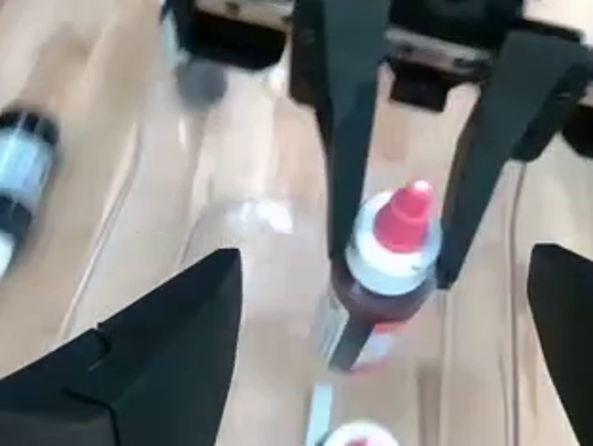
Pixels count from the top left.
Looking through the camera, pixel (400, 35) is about 20 centimetres away.
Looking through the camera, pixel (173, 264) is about 34 centimetres away.
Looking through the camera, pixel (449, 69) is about 20 centimetres away.
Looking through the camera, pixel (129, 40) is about 44 centimetres away.
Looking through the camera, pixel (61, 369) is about 7 centimetres away.
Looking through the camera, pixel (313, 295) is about 33 centimetres away.
